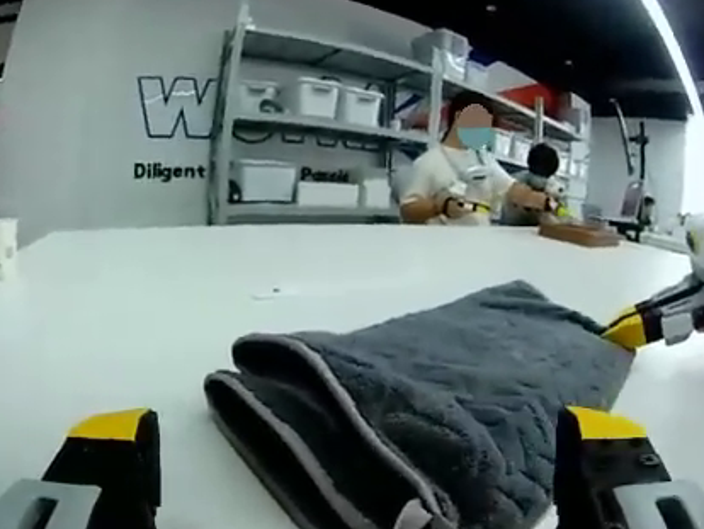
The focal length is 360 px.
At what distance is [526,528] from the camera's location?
110 mm

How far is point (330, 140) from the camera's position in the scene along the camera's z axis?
284.2 centimetres

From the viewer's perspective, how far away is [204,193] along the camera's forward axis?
2.438m

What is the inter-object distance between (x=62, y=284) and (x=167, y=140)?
2252mm

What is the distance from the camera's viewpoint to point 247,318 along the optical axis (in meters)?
0.350

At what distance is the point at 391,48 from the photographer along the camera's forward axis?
2.931m

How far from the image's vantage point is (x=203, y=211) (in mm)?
2463

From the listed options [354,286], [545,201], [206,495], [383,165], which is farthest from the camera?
[383,165]

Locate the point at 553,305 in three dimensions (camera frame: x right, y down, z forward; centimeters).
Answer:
(20.8, 4.3, 32.9)

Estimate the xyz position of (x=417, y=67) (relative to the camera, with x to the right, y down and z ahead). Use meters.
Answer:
(0.492, -1.480, 2.390)

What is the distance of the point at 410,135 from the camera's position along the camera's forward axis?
243.2cm

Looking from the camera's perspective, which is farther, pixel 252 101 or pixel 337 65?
pixel 337 65

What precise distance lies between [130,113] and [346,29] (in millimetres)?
1916

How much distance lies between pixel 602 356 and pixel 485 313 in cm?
11.9

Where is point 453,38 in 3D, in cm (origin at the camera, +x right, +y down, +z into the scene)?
(85.3, -189.8, 251.5)

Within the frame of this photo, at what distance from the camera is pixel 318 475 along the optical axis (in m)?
0.130

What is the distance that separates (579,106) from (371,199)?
3.946m

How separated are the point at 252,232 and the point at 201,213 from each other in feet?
5.941

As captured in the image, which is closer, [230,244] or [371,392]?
[371,392]

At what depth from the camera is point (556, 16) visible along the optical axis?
245.1 cm

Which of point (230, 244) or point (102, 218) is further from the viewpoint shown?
point (102, 218)

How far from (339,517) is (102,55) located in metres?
2.852

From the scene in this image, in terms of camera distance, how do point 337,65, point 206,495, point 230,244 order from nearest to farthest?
point 206,495 → point 230,244 → point 337,65
